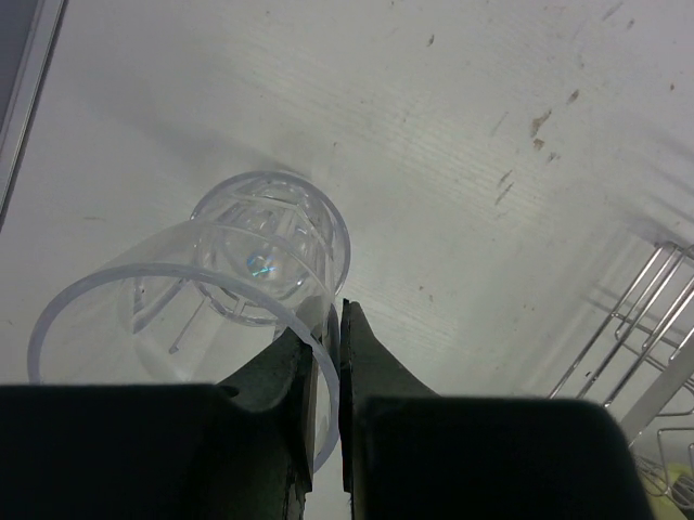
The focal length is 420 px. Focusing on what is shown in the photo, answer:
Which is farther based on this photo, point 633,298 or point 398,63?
point 633,298

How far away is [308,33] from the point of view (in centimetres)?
26.3

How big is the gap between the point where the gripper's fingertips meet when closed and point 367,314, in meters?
0.181

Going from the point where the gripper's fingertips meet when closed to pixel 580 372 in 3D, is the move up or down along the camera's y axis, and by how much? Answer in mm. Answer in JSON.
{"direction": "down", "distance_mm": 69}

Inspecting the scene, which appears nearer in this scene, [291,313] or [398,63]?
[291,313]

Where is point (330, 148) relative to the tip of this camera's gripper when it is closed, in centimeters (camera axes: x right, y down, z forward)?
(-0.8, -10.2, 13.8)

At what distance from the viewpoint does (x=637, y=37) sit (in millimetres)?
280

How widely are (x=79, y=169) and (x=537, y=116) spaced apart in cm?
31.1

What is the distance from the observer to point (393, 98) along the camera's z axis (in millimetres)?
279

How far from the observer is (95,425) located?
0.032 m

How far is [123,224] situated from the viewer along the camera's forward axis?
28.9 centimetres

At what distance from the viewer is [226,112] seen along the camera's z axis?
27.3 cm

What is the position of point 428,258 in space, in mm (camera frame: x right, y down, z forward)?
(56, -4, 317)

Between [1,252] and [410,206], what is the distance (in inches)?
11.25

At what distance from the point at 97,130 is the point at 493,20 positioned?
0.265 meters

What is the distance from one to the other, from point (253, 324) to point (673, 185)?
32.5cm

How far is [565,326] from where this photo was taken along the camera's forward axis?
345 millimetres

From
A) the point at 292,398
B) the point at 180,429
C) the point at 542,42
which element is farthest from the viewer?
the point at 542,42

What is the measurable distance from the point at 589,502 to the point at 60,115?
13.00 inches

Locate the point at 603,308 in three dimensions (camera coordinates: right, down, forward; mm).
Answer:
(204, 37, 343)

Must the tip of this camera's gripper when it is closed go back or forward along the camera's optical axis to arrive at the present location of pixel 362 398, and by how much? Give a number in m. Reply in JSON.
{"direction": "back", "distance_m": 0.075}

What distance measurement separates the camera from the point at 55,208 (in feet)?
0.926

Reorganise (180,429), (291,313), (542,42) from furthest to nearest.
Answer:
(542,42) → (291,313) → (180,429)

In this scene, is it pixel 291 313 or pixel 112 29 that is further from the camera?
pixel 112 29

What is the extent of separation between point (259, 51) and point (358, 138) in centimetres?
8.2

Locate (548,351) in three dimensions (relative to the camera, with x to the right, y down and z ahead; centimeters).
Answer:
(16.3, 7.4, 35.2)

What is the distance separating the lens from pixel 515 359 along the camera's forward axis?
1.153 ft
